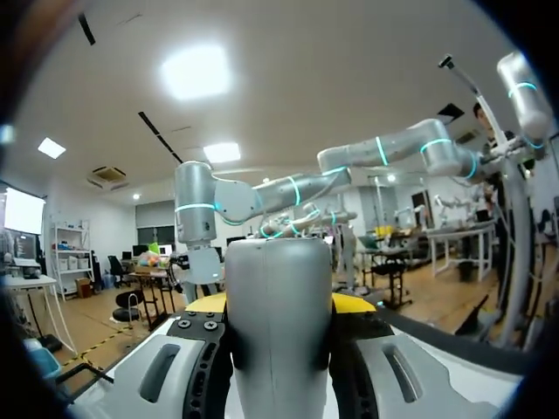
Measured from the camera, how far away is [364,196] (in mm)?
5435

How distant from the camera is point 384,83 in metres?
1.57

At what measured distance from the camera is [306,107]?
7.072ft

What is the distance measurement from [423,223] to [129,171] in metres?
7.28

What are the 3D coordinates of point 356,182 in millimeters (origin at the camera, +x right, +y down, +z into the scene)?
(2148, -1003, 5095)

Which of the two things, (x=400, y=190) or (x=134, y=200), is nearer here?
(x=134, y=200)

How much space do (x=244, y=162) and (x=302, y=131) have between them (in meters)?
1.45

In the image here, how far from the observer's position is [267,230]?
154.7 centimetres

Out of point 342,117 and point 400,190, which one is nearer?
point 342,117

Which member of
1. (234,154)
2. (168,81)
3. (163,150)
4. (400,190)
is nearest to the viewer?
(168,81)

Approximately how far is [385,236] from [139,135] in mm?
5359

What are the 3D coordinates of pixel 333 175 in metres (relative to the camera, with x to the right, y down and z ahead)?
(0.168, -0.140, 0.605)

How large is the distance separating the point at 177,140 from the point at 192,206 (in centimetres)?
273.0

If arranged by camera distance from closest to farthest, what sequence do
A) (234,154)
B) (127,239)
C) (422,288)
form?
(422,288) → (234,154) → (127,239)

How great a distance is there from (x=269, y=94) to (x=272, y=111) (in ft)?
1.07

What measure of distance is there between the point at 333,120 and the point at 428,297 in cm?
284.0

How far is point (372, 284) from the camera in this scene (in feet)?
7.73

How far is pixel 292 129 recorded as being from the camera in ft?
8.77

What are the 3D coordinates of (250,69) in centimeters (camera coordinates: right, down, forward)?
(-33.9, -148.3, 141.2)

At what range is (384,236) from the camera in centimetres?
408.3

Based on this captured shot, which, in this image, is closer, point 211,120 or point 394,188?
point 211,120

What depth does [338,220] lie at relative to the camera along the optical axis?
6.264ft

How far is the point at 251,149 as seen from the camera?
3.14m
